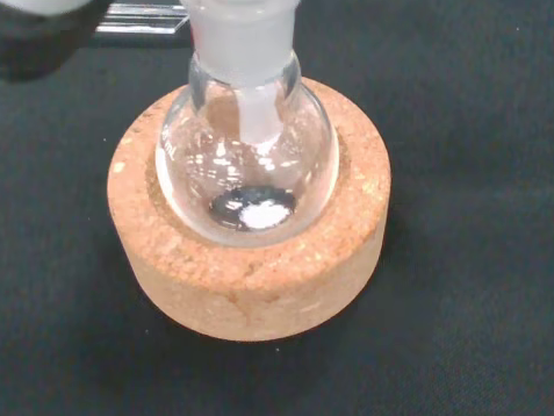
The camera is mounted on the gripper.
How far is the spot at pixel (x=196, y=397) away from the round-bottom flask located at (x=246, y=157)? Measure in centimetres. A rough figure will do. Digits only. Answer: 7
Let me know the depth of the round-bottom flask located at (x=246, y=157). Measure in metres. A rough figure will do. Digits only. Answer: 0.18
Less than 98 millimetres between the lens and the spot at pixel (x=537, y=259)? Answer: No.
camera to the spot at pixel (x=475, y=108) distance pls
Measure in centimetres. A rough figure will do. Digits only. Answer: 25
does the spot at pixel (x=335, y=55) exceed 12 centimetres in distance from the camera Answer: Yes.
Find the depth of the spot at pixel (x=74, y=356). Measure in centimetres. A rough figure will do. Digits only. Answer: 20
